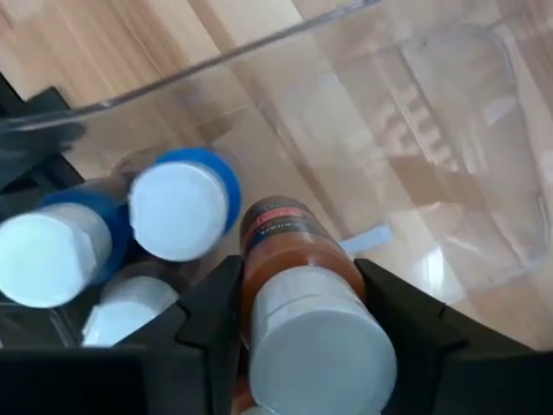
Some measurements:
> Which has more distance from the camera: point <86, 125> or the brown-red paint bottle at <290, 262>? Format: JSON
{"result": "point <86, 125>"}
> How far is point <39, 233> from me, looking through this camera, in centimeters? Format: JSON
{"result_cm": 9.7}
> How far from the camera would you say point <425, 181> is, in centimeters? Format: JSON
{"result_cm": 21.1}
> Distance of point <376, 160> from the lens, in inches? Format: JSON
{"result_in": 8.1}
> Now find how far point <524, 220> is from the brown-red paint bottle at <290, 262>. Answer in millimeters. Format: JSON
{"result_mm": 195}
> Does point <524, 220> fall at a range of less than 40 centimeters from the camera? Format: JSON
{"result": true}
